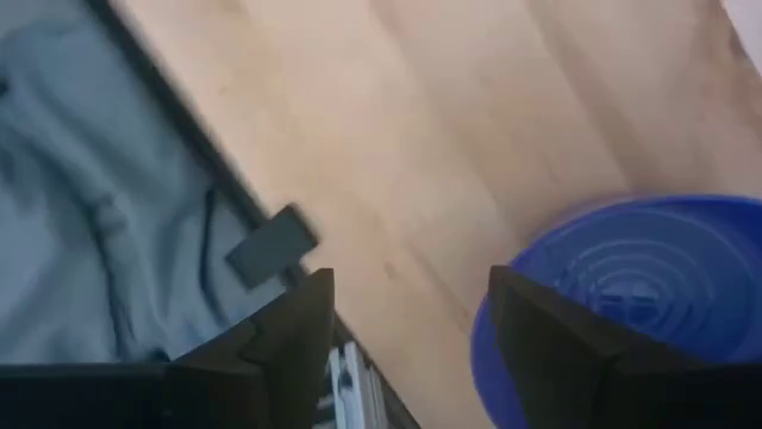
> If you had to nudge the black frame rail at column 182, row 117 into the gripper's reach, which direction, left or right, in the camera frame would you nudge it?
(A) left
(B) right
B
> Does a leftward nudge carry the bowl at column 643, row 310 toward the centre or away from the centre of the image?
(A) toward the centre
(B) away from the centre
A
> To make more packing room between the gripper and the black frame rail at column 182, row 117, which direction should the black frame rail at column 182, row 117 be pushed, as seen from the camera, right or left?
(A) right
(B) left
B
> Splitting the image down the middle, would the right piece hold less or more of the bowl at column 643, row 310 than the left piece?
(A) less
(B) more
B
